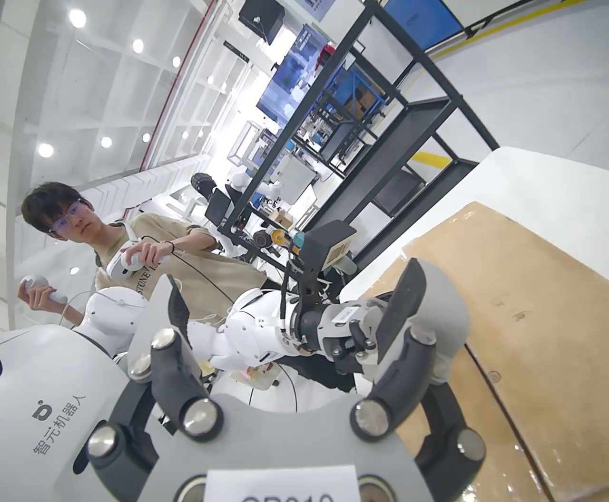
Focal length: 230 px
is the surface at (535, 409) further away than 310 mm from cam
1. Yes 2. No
2

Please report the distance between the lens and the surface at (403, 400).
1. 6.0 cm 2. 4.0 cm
1

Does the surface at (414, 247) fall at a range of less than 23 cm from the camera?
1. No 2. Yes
1

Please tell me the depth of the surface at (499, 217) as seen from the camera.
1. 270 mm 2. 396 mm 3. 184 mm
1

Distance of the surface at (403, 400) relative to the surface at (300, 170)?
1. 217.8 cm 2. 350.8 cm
2

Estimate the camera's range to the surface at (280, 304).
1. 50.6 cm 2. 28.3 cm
2

